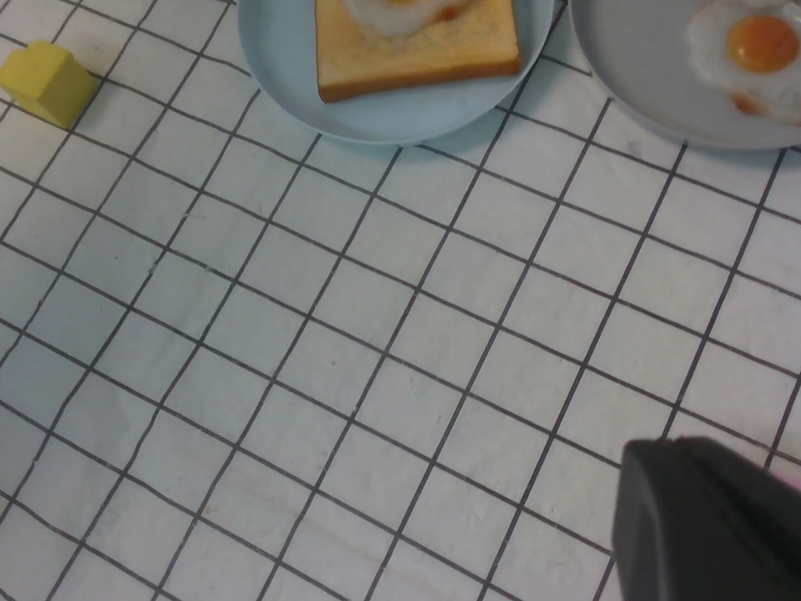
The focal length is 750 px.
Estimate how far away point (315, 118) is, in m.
0.45
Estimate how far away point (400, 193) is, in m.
0.43
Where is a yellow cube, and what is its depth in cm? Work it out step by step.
Location: (47, 82)
Edge pixels: (26, 110), (68, 50)
Apparent span = √((68 - 26)² + (110 - 50)²) = 73 px
True span ≈ 4.5 cm
Distance = focal length · true span / apparent span = 750 · 4.5 / 73 = 46.2 cm
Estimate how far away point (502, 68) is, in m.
0.43
